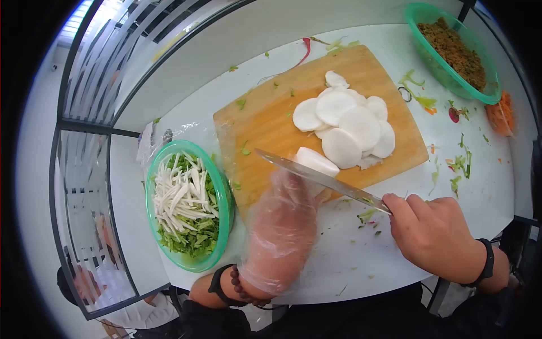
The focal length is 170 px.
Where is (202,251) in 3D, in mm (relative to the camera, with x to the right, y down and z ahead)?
(-140, 130, 271)

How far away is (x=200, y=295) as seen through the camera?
22.6 centimetres

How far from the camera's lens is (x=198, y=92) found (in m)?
0.342

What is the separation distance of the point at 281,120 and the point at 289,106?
24 mm

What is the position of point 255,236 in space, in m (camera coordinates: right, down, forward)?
(-0.027, 0.061, 0.179)

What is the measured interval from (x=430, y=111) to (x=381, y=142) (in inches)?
5.29

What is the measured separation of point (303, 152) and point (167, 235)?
28.4cm

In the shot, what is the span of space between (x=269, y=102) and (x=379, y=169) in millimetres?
197

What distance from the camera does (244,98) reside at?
10.98 inches

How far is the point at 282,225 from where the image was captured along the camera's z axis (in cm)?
17.4

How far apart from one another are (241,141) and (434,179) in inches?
12.88

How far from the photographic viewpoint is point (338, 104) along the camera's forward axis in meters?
0.200

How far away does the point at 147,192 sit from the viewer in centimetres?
29.6

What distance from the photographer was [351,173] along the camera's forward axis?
0.221m

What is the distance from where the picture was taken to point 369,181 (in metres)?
0.215

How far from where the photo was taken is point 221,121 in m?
0.295

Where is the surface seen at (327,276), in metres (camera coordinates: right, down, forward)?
(0.078, 0.161, 0.247)
